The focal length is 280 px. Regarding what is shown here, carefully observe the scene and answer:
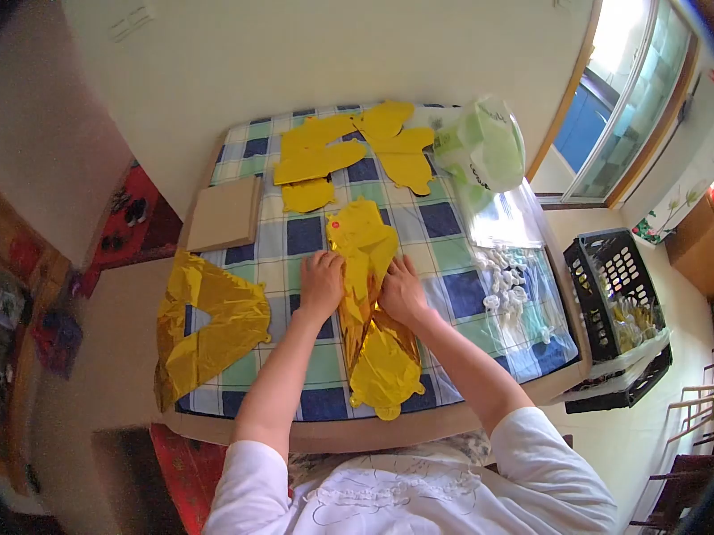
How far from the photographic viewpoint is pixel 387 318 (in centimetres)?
48.2

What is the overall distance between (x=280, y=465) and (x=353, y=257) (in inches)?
15.40

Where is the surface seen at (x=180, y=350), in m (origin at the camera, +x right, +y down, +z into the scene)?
(-0.356, 0.171, 0.454)

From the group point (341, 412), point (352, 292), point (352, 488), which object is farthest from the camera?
point (352, 292)

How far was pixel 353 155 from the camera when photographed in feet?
2.200

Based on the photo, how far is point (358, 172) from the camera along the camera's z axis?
25.32 inches

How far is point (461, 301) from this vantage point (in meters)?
0.489

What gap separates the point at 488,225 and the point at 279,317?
0.478 metres

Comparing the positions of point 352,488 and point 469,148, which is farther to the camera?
point 469,148

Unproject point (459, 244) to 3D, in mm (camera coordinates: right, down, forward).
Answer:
(214, -48, 544)

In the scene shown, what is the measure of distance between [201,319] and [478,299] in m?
0.547

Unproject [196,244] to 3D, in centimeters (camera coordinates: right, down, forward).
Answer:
(-36.4, -5.3, 54.6)

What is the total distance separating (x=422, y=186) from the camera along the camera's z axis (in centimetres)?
61.6

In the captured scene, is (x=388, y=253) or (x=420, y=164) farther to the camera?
(x=420, y=164)

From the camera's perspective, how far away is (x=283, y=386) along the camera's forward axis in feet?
1.087

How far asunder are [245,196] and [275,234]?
0.457 feet

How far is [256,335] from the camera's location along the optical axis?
18.37 inches

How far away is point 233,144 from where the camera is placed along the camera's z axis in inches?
28.63

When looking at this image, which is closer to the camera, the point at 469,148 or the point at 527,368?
the point at 527,368

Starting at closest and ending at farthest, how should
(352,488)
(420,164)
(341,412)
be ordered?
(352,488) → (341,412) → (420,164)

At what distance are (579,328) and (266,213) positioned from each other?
30.25 inches

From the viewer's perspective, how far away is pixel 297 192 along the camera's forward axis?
620mm

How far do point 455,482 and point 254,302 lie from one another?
1.485 feet
